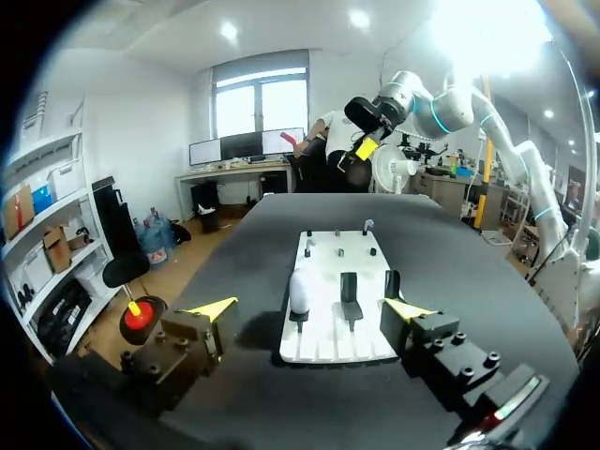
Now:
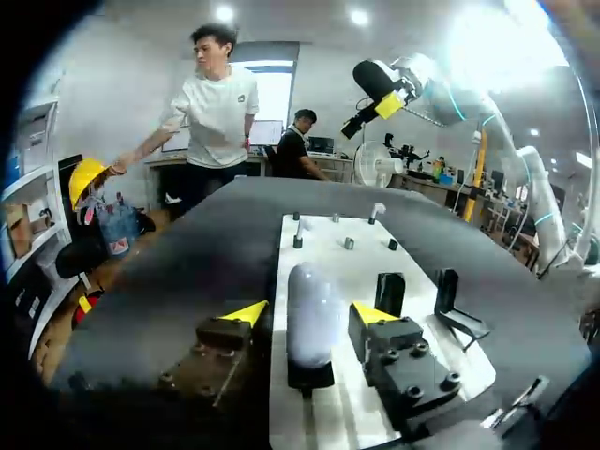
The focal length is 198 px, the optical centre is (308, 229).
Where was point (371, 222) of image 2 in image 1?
[364, 234]
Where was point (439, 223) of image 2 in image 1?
[430, 228]
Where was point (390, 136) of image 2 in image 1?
[406, 135]
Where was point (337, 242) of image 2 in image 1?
[334, 251]
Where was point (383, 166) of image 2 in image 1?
[398, 168]
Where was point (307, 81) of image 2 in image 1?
[322, 85]
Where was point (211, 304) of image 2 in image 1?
[256, 291]
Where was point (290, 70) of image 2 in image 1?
[303, 77]
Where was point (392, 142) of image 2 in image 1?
[409, 140]
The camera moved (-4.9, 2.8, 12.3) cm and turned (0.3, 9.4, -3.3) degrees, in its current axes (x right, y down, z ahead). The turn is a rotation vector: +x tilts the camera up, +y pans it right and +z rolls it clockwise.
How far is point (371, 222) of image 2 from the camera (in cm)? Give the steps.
In image 1: (364, 234)
Lens distortion: small
With the camera's turn undone = (364, 234) rotated by (-0.3, -9.4, 3.3) degrees = (330, 237)
Parallax in x = 330 - 371 = -41 px
Pixels from centre = 330 - 308 = 22 px
Depth = (focal length * move right - pixels from centre * move ahead) / parallax = (198 * (-4.9) - 22 * 12.3) / (-41) = (-970.2 - 270.6) / (-41) = -1240.8 / (-41) = 30.3 cm
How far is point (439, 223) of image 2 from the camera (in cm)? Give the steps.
In image 1: (430, 228)
Lens distortion: too large to triangulate
Depth ~ 37.4 cm
